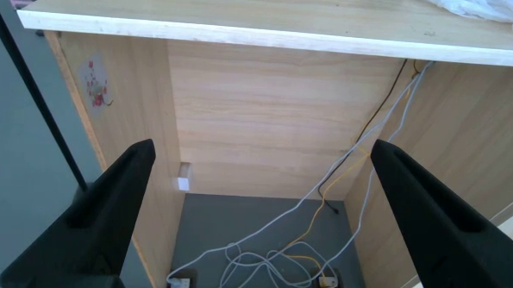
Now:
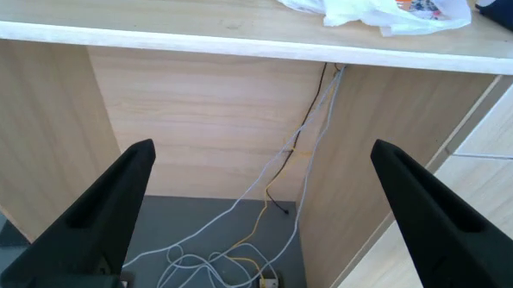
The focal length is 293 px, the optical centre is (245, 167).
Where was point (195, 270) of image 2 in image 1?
[255, 268]
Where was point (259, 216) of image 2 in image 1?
[315, 215]
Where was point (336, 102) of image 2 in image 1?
[410, 103]
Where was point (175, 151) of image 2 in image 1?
[234, 150]
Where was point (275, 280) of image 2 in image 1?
[334, 278]
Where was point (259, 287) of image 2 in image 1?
[319, 285]
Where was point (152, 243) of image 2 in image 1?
[209, 242]
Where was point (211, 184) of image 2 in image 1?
[263, 184]
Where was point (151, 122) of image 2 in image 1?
[217, 121]
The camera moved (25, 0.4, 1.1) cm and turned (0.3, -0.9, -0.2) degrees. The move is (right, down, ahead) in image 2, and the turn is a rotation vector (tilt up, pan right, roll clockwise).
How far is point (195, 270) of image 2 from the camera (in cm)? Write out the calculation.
Same point in image 1: (255, 268)
Lens distortion: small
Corrected for the turn = (255, 268) rotated by (-0.3, 0.9, 0.2) degrees = (259, 270)
Disparity in x = 259 - 195 = 64 px
Pixels from centre = 259 - 245 = 14 px
Depth = (focal length × move right - pixels from centre × move ahead) / disparity = (293 × 25 - 14 × 1.1) / 64 = (7325 - 15.4) / 64 = 7309.6 / 64 = 114.2 cm
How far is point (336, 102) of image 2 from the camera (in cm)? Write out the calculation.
Same point in image 1: (410, 103)
Lens distortion: small
Corrected for the turn = (410, 103) rotated by (-0.3, 0.9, 0.2) degrees = (416, 105)
Disparity in x = 416 - 336 = 80 px
Pixels from centre = 416 - 245 = 171 px
Depth = (focal length × move right - pixels from centre × move ahead) / disparity = (293 × 25 - 171 × 1.1) / 80 = (7325 - 188.1) / 80 = 7136.9 / 80 = 89.2 cm
